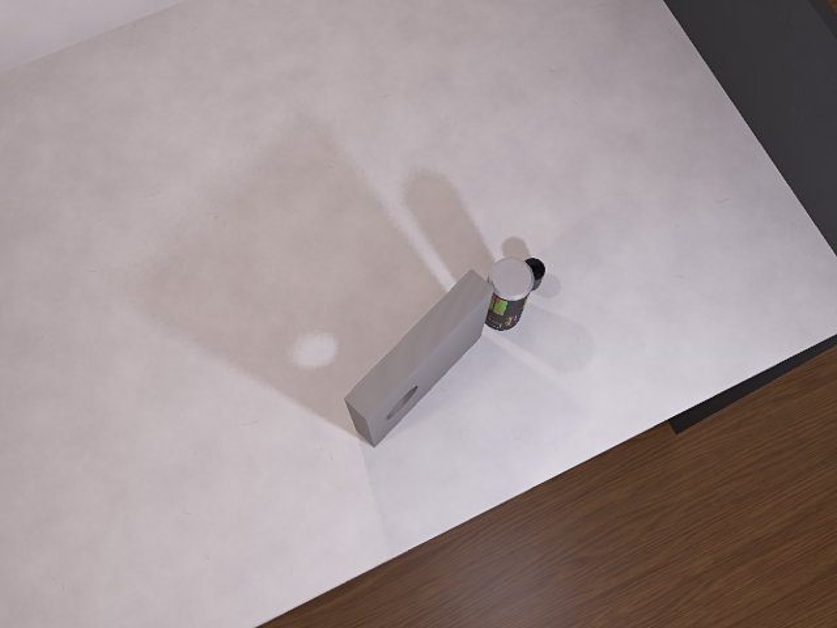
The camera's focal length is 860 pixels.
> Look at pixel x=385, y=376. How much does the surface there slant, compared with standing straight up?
90 deg
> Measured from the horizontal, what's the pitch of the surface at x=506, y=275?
0 deg
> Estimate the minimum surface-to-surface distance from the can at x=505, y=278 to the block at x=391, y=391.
0.016 meters
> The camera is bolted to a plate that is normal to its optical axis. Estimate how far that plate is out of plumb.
73 deg
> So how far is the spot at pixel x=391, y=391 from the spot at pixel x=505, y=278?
0.204 meters
